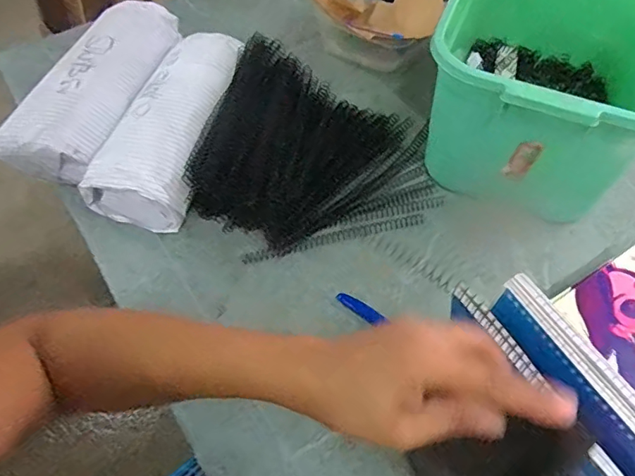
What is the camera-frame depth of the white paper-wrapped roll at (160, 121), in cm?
59.0
